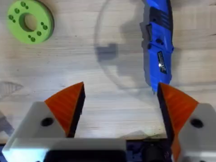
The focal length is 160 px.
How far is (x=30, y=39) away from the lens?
14.01 inches

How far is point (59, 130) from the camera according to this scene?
0.132 m

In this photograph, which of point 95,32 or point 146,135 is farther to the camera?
point 146,135

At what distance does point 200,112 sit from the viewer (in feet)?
0.356

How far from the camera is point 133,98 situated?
0.412 metres

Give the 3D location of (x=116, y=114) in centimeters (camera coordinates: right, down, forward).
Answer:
(2.2, 8.7, 43.2)

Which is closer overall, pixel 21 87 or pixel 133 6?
pixel 133 6

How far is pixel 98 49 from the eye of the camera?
1.230 feet

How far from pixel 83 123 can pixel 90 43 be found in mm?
213

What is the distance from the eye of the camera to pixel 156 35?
0.320 meters

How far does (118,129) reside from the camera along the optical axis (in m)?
0.448

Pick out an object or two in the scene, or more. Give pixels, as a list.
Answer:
- flat green ring disc (30, 21)

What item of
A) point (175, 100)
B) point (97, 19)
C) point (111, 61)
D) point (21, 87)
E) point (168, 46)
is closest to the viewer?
point (175, 100)

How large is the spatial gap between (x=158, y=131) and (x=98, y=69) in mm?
236

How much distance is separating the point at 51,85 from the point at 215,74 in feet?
1.307

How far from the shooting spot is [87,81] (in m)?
0.404

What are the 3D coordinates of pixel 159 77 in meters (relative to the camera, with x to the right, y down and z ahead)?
(0.110, -0.008, 0.344)

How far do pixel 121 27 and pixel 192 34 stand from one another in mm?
158
